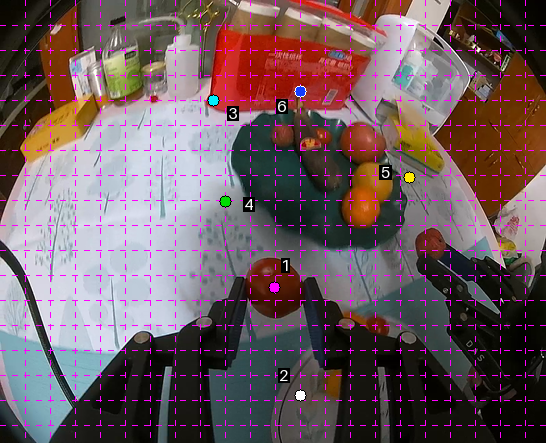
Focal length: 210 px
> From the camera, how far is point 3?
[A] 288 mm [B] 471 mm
[A] 288 mm
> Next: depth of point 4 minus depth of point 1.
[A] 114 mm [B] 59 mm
[A] 114 mm
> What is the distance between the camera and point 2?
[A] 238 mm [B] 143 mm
[B] 143 mm
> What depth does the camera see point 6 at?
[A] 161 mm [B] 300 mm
[B] 300 mm
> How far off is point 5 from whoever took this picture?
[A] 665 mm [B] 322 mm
[B] 322 mm
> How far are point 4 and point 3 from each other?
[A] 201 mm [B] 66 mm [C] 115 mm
[A] 201 mm
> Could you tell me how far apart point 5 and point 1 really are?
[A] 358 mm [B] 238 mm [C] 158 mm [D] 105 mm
[A] 358 mm
